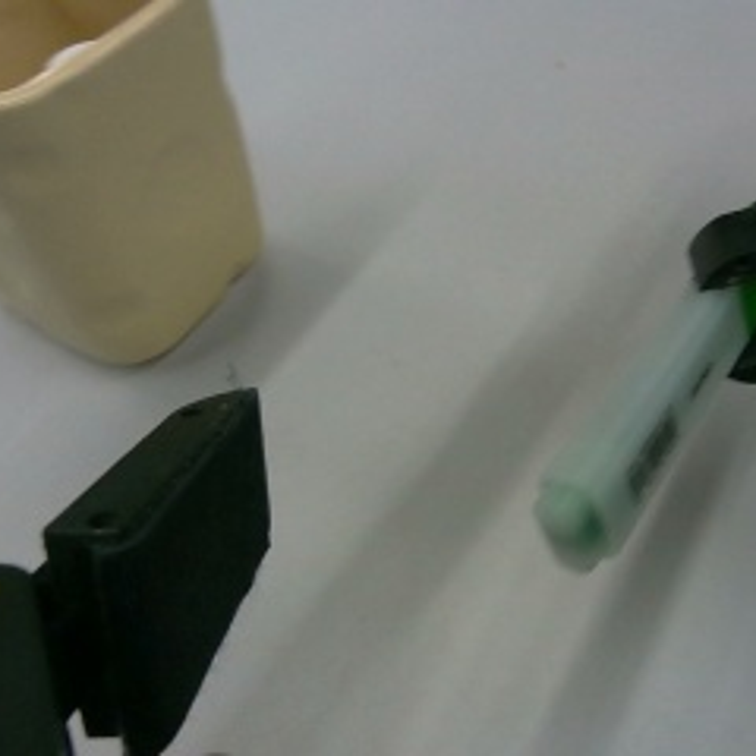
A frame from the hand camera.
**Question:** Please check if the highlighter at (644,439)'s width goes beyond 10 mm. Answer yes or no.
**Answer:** Yes.

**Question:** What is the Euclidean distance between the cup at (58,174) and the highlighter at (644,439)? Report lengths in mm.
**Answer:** My estimate is 156 mm.

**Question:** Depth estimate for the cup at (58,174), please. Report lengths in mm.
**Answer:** 169 mm.

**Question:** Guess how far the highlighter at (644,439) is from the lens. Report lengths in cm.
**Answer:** I'd say 14.8 cm.

